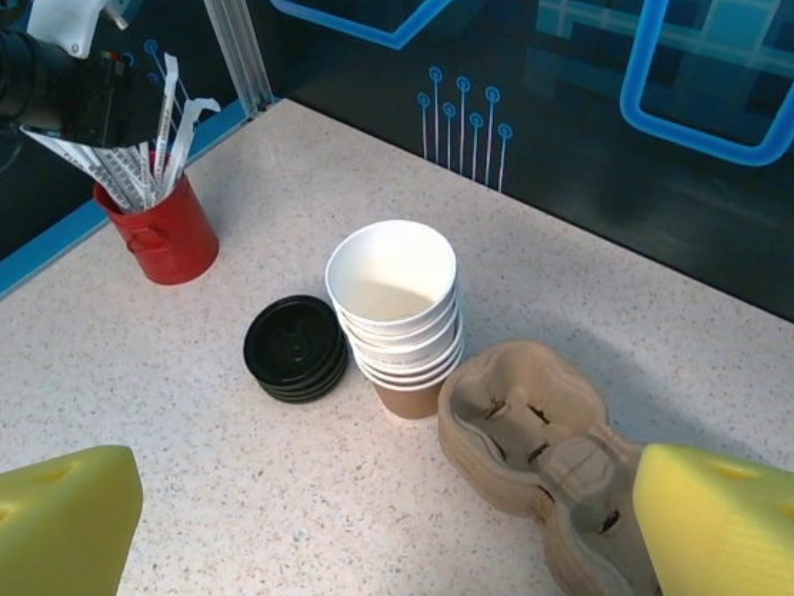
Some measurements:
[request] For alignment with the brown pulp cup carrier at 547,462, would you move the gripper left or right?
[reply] right
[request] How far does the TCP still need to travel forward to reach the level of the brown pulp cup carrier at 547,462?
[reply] 20.8 centimeters
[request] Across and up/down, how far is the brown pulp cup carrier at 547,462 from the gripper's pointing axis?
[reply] 11.1 centimeters right, then 21.0 centimeters down
